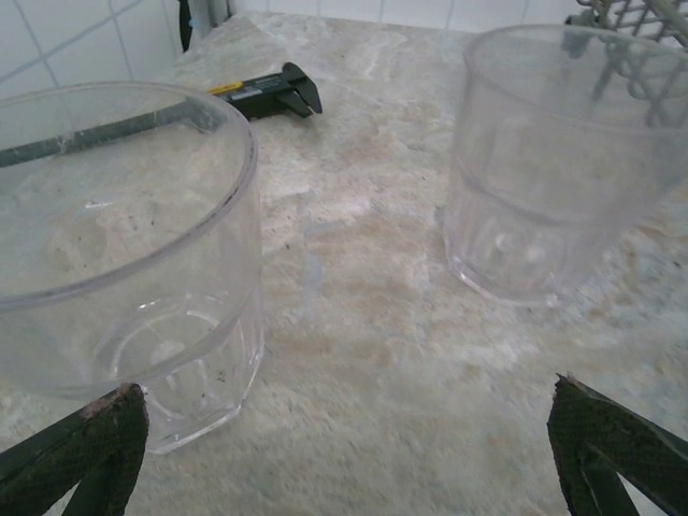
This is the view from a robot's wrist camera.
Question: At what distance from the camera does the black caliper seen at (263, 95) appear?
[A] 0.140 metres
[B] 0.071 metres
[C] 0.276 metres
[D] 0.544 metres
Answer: C

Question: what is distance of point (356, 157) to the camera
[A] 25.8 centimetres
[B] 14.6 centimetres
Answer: A

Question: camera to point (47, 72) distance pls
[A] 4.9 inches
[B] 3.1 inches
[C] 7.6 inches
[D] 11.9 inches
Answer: D

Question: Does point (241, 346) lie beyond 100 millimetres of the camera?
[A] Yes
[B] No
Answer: A

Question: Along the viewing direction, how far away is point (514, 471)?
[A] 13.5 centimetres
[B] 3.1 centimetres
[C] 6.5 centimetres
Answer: A

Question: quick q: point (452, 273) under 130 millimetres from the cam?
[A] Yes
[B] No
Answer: B

